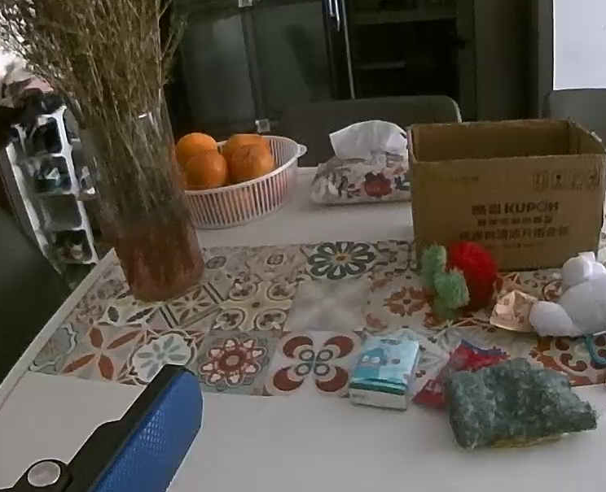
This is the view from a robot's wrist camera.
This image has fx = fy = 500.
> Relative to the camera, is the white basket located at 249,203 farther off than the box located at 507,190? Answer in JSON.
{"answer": true}
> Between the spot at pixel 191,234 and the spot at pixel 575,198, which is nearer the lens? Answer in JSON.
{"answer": "spot at pixel 575,198"}
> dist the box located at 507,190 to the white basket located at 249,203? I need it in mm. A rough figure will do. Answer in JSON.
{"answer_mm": 426}
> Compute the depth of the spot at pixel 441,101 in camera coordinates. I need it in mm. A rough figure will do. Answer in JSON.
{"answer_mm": 919}
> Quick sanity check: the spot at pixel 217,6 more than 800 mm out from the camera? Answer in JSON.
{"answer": true}
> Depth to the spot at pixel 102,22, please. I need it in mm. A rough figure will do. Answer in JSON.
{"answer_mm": 492}
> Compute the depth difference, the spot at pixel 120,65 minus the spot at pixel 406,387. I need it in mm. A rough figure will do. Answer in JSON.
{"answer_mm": 97}
